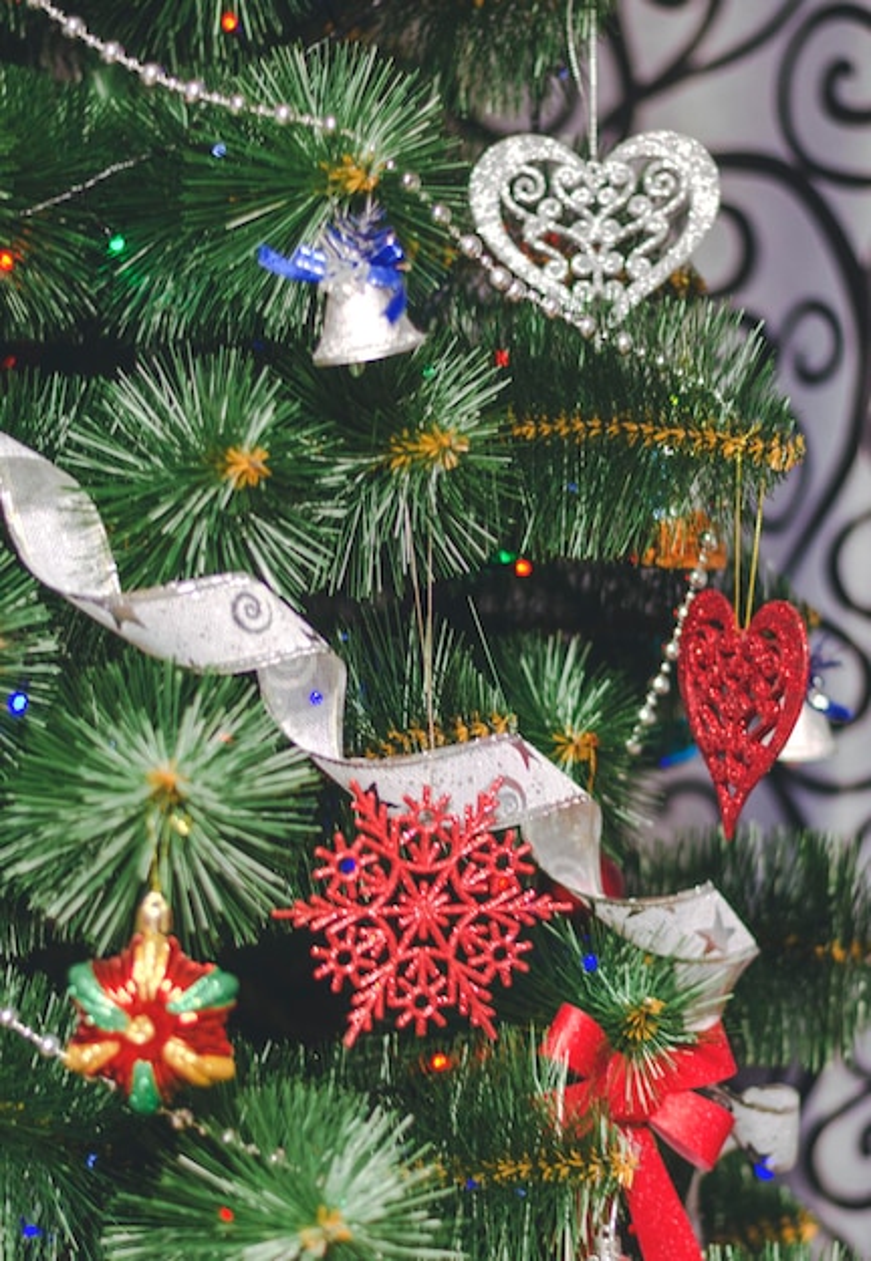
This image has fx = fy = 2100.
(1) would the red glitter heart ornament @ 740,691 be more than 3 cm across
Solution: Yep
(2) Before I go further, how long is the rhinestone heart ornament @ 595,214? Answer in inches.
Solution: 3.6 in
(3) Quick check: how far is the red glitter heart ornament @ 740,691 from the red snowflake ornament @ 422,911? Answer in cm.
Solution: 17.6 cm
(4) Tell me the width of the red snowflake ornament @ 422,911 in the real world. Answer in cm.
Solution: 10.2 cm
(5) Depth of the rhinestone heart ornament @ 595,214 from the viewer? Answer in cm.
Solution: 81.2 cm
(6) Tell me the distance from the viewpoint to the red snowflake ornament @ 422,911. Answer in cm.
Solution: 71.5 cm
